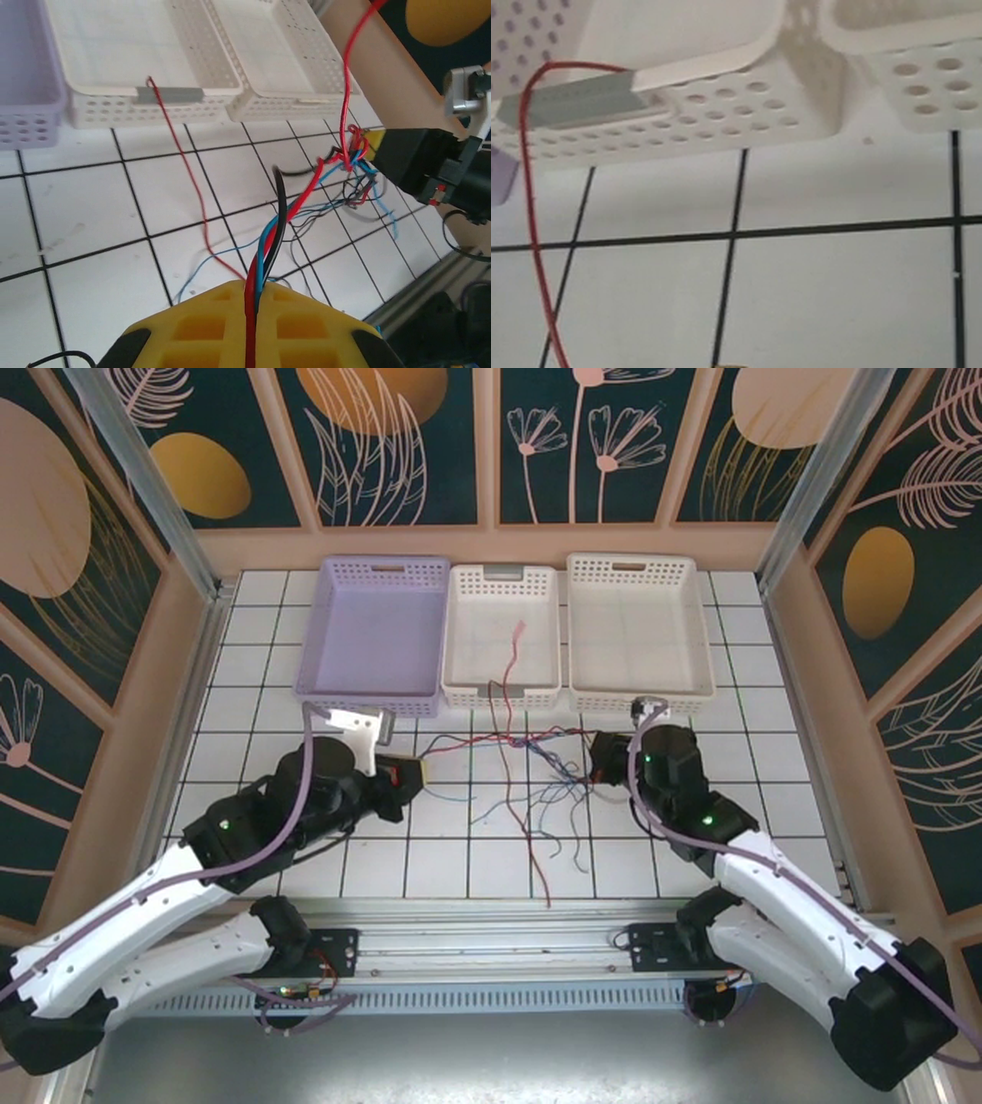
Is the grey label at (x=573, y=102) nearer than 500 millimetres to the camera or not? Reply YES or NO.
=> YES
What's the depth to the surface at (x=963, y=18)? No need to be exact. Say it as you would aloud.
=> One hundred ninety-eight millimetres
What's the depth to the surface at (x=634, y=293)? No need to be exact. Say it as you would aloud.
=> Three hundred thirteen millimetres
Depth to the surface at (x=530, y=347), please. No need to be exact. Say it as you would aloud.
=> Three hundred twenty-nine millimetres
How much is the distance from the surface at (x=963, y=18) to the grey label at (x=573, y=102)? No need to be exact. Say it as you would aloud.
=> One hundred fifty-seven millimetres
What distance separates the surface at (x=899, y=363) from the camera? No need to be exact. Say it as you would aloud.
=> Two hundred forty-one millimetres
